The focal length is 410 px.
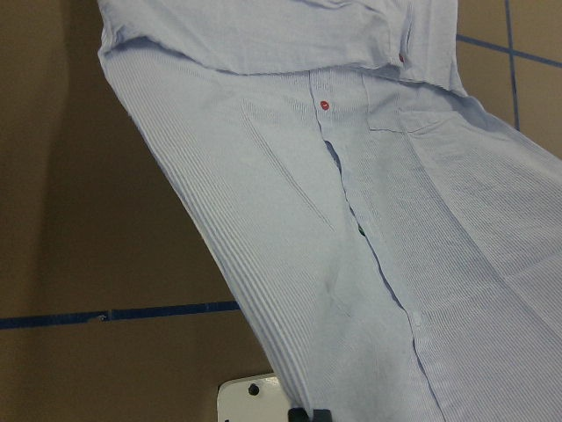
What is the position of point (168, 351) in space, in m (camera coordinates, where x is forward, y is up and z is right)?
(0.409, -0.138, -0.113)

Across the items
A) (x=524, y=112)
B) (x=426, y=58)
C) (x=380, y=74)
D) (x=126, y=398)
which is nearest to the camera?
(x=126, y=398)

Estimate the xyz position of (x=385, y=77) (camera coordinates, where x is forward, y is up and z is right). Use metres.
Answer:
(0.500, 0.166, 0.127)

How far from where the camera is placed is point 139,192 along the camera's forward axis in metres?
0.418

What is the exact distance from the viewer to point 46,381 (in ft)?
1.209

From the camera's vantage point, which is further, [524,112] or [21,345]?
[524,112]

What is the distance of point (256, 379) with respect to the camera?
41.9 cm

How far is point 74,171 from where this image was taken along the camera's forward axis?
0.401 m

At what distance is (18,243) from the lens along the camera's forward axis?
377mm

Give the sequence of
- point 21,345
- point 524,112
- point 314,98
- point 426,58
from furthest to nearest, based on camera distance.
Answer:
1. point 524,112
2. point 426,58
3. point 314,98
4. point 21,345

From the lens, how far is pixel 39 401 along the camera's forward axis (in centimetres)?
36.4

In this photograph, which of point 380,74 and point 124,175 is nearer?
point 124,175

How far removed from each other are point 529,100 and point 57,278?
0.743m

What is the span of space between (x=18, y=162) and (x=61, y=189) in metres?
0.044

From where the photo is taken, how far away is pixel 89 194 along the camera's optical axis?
0.403 meters

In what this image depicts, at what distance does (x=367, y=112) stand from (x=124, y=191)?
28.4 cm

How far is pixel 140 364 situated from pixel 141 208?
153 millimetres

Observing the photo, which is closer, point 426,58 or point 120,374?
point 120,374

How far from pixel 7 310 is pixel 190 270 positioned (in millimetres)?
166

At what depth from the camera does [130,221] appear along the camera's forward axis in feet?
1.354

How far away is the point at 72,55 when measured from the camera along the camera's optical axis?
0.410 meters

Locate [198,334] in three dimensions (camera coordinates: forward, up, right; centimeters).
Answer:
(42.1, -12.5, -8.6)

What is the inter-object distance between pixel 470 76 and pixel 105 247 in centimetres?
56.2
